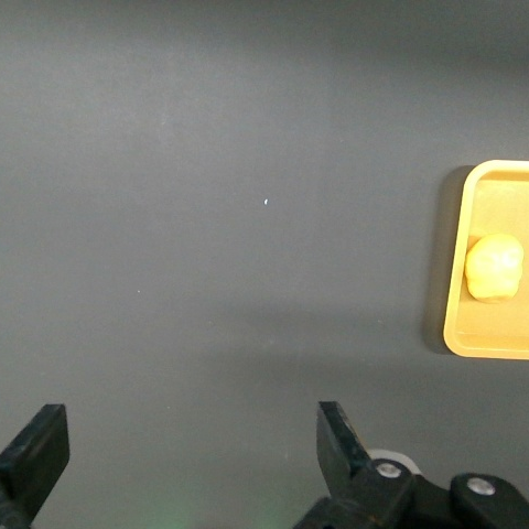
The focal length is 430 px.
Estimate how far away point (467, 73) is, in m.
0.546
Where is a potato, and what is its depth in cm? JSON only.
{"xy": [494, 268], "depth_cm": 53.6}
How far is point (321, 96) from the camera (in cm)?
55.8
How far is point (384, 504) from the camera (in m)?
0.091
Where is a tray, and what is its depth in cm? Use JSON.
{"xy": [509, 339], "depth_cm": 60.0}
